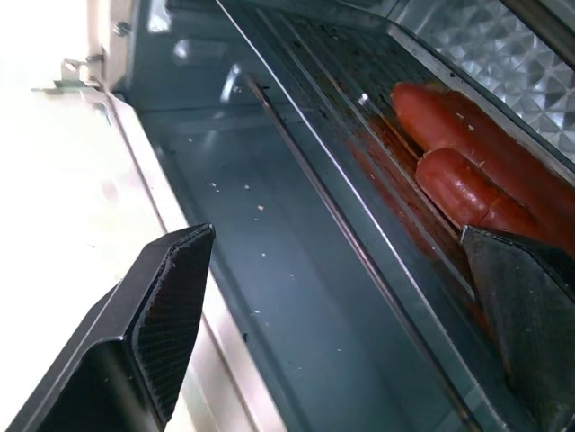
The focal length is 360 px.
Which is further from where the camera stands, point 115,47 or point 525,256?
point 115,47

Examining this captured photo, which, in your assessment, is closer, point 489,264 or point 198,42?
point 489,264

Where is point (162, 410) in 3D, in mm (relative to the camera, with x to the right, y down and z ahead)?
(-23, 37, 67)

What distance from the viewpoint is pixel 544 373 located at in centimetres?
6.8

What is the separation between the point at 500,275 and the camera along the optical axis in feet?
0.267

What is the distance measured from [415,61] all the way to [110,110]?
21.9 cm

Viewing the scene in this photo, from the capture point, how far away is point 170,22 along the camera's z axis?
7.08 inches

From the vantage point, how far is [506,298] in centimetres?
7.9

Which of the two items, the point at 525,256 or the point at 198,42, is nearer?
the point at 525,256

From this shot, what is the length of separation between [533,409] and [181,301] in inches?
2.98

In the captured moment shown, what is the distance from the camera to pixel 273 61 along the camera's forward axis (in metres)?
0.158

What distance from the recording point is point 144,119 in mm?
216

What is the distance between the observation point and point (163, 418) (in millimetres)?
67

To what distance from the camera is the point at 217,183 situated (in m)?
0.225

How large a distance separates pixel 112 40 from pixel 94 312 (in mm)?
158

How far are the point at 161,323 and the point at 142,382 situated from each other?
1.0 cm

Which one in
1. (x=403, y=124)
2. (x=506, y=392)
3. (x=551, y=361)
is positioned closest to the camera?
(x=551, y=361)

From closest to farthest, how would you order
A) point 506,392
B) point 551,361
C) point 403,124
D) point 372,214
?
point 551,361 → point 506,392 → point 372,214 → point 403,124

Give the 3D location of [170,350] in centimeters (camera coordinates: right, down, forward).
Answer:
(-2.3, 2.7, 7.1)

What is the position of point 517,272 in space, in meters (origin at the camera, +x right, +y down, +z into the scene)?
(0.051, 0.012, 0.076)

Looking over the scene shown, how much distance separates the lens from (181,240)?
82 mm

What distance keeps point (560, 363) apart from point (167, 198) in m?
0.150

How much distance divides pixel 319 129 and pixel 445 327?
0.083 metres
